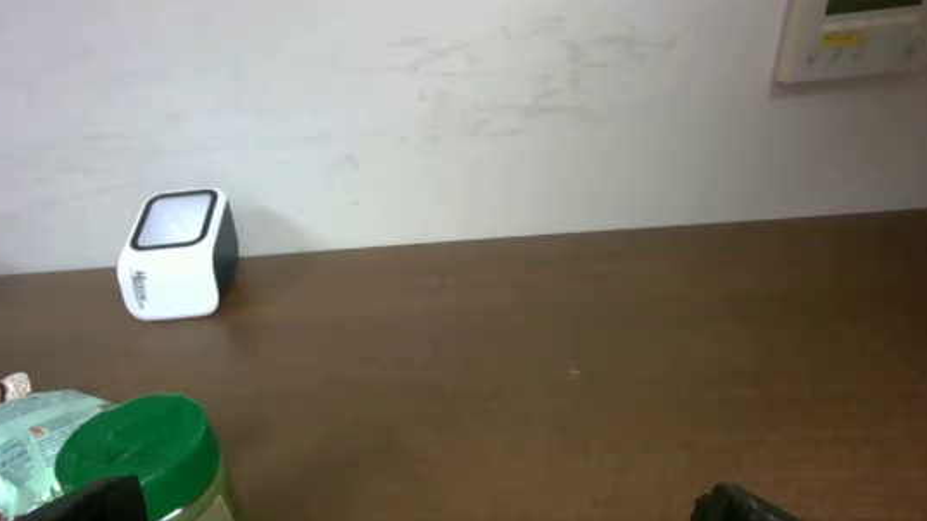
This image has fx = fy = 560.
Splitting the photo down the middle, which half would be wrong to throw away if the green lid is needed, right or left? left
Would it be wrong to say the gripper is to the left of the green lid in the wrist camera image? yes
